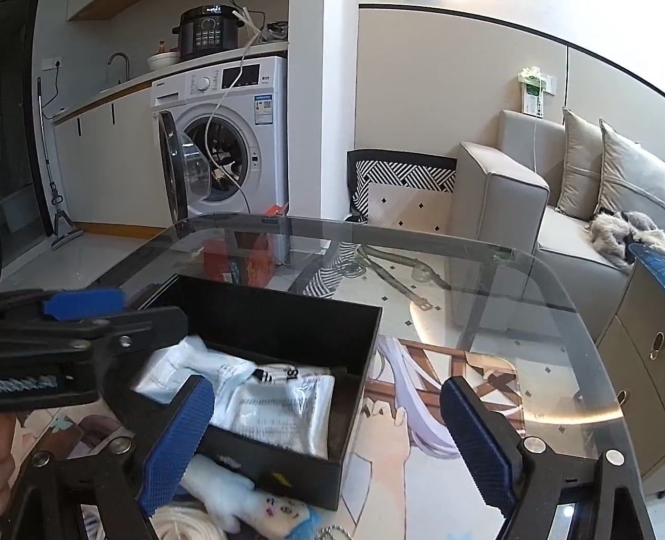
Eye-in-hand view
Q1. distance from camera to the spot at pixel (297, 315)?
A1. 23 cm

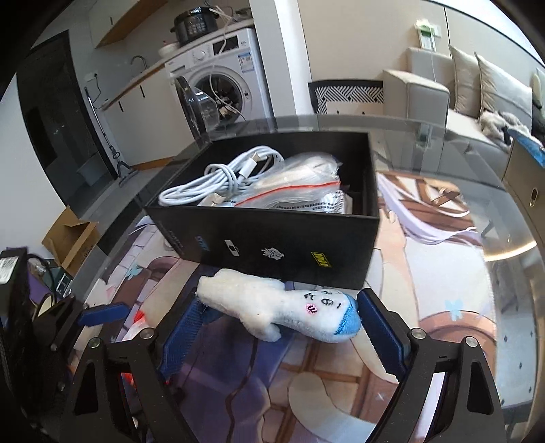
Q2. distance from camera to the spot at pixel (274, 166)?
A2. 19 cm

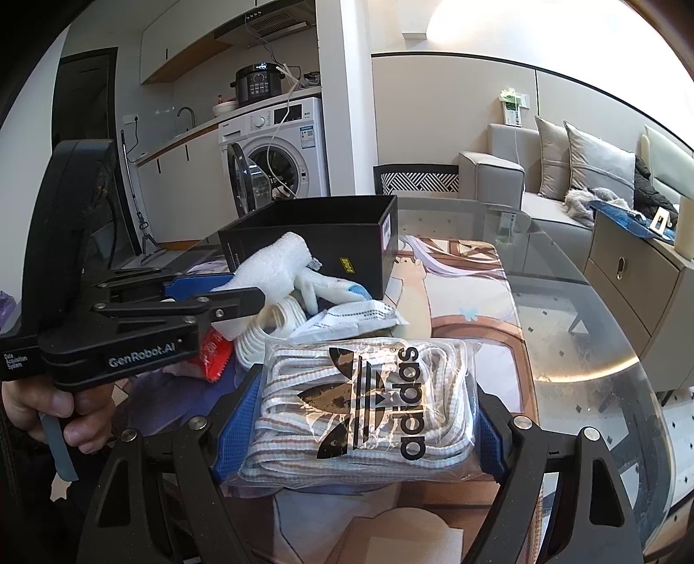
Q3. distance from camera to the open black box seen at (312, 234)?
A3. 23 cm

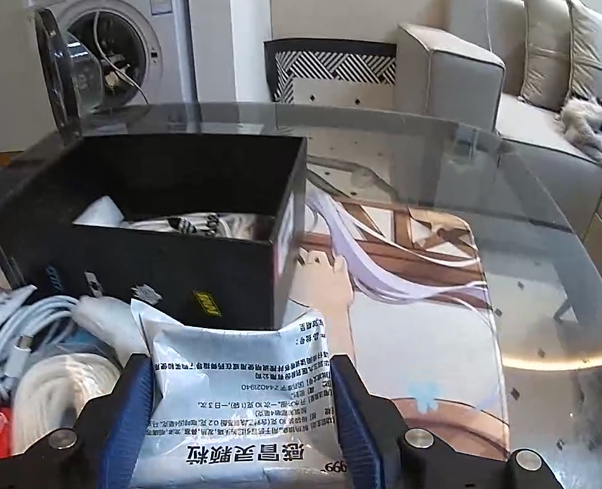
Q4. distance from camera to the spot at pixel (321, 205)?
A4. 32 cm

